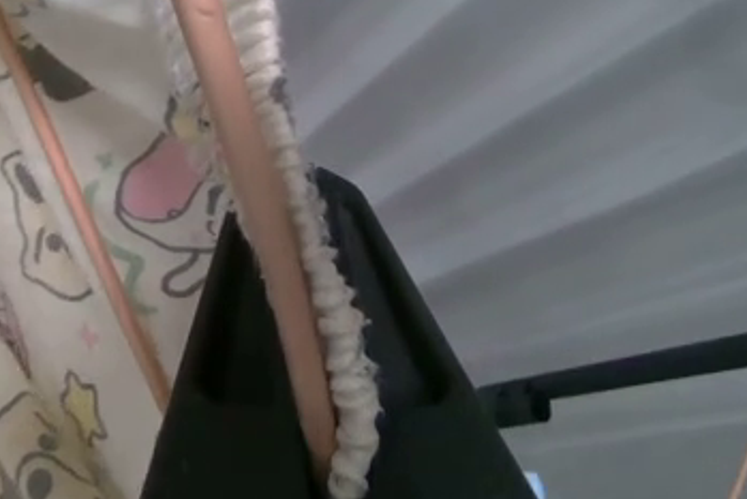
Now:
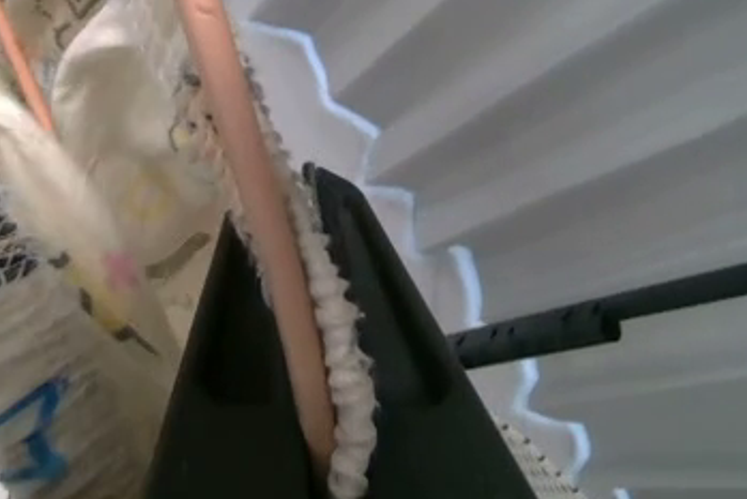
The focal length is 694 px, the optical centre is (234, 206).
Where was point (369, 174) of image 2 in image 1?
hidden
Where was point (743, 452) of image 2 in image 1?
out of view
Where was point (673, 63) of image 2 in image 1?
[608, 128]
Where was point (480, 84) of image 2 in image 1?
[429, 143]
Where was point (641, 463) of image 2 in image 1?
out of view
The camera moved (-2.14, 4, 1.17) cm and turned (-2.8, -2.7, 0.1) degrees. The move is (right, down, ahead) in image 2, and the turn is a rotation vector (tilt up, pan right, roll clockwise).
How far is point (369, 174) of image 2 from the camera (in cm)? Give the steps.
Match in image 1: hidden, so can't triangulate
Depth by eye ≈ 143.9 cm
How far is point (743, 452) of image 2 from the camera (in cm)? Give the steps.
Match in image 1: out of view, so can't triangulate
Depth by eye ≈ 116.2 cm
